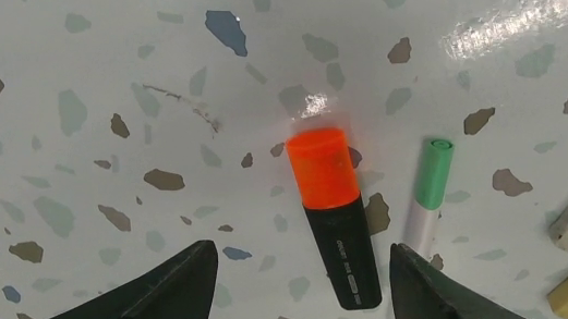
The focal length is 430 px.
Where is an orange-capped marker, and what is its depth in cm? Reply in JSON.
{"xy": [319, 152], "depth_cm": 17.9}
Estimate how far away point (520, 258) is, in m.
0.22
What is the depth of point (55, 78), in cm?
19.2
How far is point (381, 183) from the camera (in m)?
0.20
